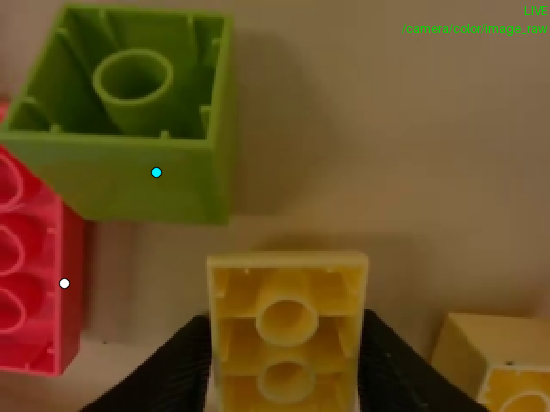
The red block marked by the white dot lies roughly 5.7 centimeters from the fingertips.
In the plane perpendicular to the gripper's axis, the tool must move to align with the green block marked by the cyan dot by 2.2 centimeters left and 5.3 centimeters up.
